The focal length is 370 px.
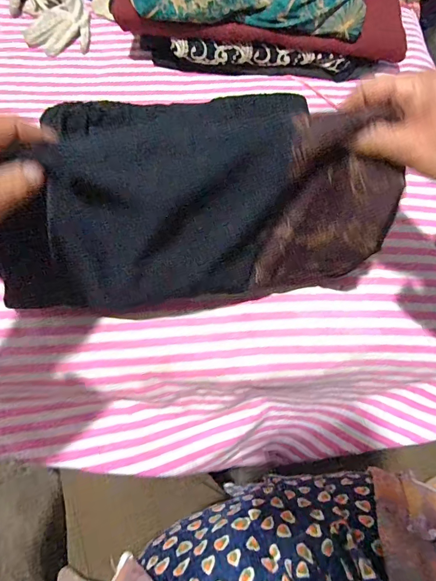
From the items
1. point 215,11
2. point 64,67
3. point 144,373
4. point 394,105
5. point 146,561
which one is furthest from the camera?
point 64,67

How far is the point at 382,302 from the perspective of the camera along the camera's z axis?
410 mm

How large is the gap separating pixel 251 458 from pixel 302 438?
7.8 cm

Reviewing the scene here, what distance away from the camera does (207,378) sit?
1.344ft

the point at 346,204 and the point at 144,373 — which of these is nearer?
the point at 346,204

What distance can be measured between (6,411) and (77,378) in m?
0.102

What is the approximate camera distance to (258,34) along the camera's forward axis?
18.57 inches

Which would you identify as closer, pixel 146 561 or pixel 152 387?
pixel 146 561

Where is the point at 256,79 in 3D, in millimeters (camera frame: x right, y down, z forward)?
(58, -312, 513)

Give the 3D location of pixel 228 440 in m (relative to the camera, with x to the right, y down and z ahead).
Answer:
(0.016, 0.197, 0.508)

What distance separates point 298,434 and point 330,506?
0.852ft

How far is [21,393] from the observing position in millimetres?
422

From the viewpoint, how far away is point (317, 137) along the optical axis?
0.238m

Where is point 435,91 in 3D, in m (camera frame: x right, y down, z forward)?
(0.144, -0.131, 0.222)

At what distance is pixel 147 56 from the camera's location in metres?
0.532

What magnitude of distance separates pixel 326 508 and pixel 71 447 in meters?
0.291

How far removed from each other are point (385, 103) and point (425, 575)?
0.283m

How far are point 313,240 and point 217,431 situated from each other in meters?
0.297

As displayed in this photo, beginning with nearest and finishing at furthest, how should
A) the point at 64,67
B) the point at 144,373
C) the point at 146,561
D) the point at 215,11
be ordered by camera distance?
the point at 146,561
the point at 144,373
the point at 215,11
the point at 64,67

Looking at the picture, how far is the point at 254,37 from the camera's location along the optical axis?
474mm

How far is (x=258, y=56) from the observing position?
1.610 feet

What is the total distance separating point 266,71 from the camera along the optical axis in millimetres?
518

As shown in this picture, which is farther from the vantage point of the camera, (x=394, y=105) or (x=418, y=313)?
(x=418, y=313)
